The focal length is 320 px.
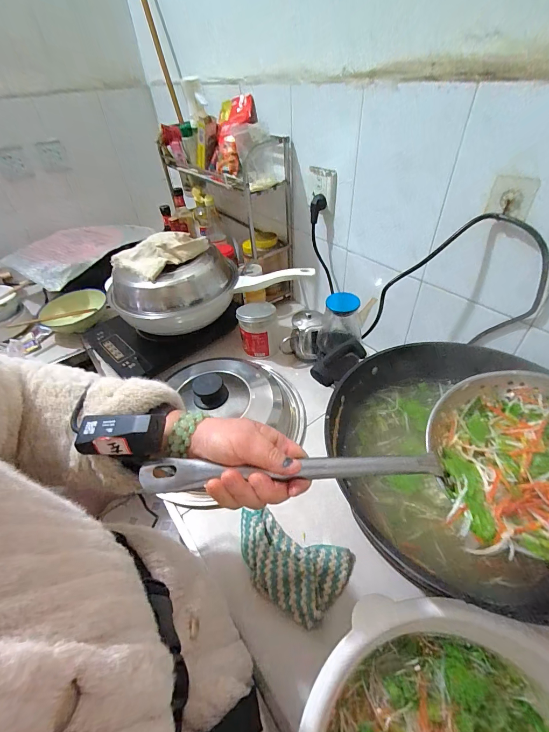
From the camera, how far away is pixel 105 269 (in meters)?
1.009

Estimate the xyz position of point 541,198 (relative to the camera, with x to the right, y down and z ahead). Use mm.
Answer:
(362, -226, 434)

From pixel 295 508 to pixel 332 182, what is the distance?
2.232 ft

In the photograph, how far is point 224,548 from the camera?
52.4 cm

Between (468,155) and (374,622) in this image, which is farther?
(468,155)

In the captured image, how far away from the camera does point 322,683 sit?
312 mm

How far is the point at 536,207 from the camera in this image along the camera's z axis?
442mm

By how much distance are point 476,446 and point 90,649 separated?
37.4cm

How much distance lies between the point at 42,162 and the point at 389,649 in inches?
62.63

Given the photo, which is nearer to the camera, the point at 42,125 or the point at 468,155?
the point at 468,155

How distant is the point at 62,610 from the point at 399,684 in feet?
1.208

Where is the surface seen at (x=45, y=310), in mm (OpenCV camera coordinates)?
(-711, -171, 995)

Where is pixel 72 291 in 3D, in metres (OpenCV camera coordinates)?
(-0.651, -0.240, 1.032)

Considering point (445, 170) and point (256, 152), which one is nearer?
point (445, 170)

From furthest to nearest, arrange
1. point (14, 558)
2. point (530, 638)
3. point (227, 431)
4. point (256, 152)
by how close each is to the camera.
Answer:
1. point (256, 152)
2. point (530, 638)
3. point (227, 431)
4. point (14, 558)

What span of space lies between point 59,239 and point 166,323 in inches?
28.55

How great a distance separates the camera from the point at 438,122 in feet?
1.627

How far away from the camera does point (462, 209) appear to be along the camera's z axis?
0.525m

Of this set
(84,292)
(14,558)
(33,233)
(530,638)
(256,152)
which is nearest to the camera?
(14,558)

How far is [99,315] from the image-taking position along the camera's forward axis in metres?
0.983

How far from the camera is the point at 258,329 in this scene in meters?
0.792

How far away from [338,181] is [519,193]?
0.369 metres

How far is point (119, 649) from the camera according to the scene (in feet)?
0.548
